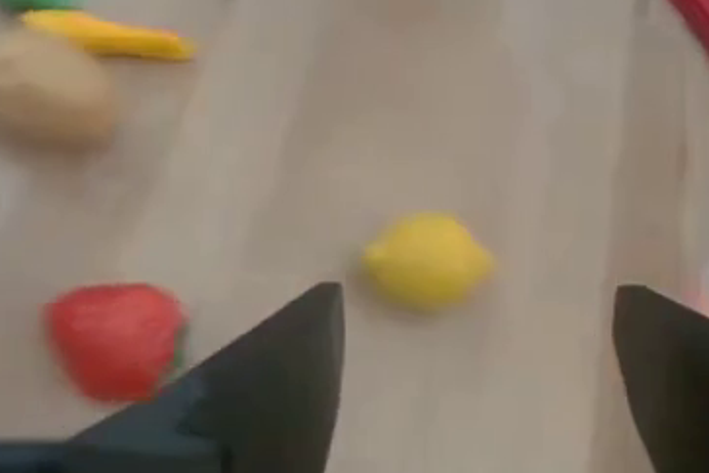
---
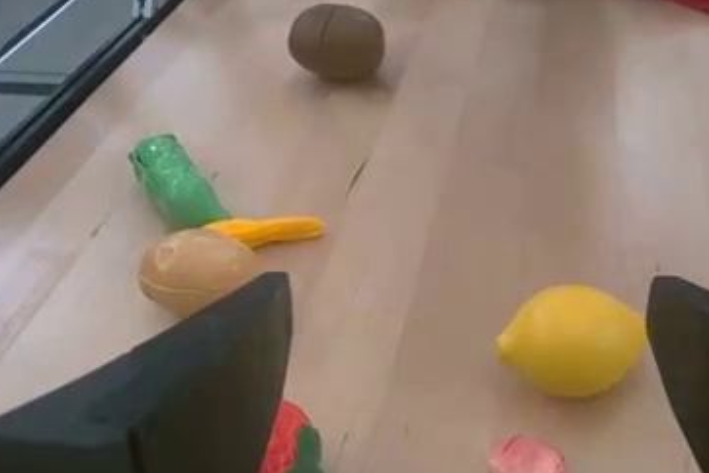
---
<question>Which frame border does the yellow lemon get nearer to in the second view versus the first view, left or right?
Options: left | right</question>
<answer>right</answer>
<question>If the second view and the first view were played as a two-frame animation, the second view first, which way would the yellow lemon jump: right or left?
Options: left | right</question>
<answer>left</answer>
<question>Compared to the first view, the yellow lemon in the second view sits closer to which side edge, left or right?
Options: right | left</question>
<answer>right</answer>
